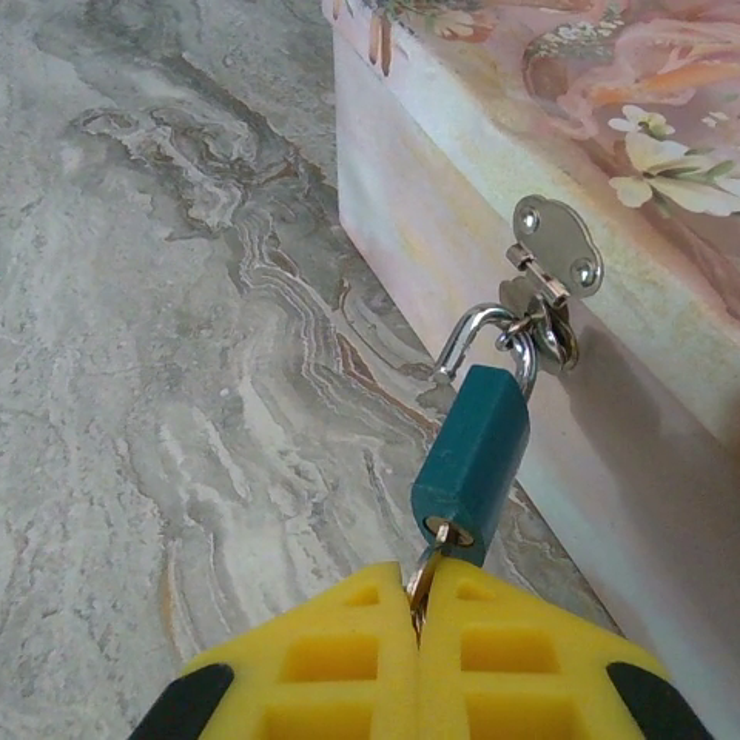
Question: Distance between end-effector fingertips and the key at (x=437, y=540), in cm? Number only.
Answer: 1.0

